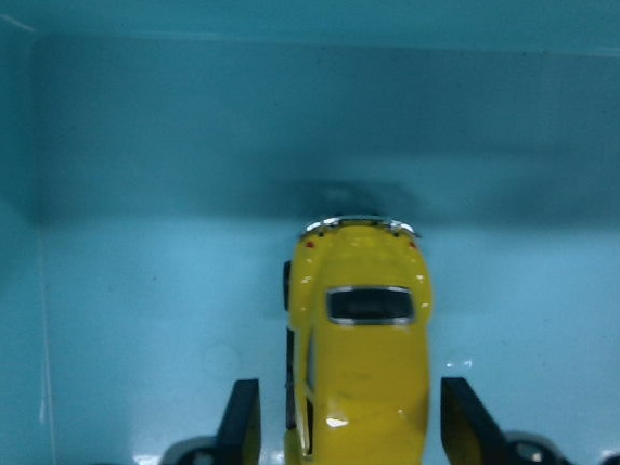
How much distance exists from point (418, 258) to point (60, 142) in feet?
0.409

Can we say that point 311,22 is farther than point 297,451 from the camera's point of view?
No

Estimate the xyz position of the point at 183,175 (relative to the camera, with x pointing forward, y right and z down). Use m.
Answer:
(0.171, -0.043, -0.020)

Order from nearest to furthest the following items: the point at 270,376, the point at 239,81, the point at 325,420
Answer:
the point at 325,420 → the point at 239,81 → the point at 270,376

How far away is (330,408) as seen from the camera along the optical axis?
0.471ft

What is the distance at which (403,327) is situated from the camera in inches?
5.66

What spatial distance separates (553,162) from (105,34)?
155mm

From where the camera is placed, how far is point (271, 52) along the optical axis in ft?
0.534

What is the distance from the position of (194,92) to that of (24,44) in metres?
0.056

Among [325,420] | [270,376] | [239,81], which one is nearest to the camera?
[325,420]

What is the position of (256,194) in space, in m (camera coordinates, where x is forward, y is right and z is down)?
(0.173, -0.018, -0.013)

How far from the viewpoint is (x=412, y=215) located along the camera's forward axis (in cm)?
17.4

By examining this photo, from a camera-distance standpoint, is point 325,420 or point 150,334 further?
point 150,334

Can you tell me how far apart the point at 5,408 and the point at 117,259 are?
58 mm

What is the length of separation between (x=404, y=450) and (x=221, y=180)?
0.102 m

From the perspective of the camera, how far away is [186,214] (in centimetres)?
17.4

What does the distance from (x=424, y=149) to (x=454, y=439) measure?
91 mm

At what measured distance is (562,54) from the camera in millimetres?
162

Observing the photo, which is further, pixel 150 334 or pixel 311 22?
pixel 150 334

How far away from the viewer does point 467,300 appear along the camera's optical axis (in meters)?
0.180

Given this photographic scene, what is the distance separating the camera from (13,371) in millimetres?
168

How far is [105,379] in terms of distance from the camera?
0.186m

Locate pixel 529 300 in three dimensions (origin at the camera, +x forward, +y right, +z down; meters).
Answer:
(0.181, 0.079, 0.025)
